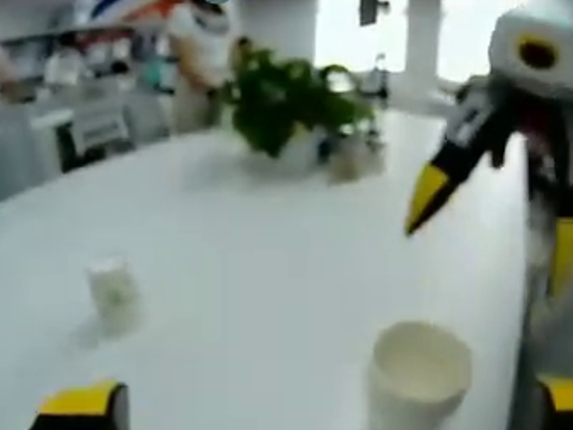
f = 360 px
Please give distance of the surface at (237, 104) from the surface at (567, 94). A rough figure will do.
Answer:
about 74 cm
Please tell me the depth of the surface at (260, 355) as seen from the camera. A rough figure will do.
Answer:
about 36 cm
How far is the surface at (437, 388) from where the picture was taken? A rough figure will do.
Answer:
about 21 cm
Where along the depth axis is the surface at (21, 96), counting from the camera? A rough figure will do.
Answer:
about 356 cm
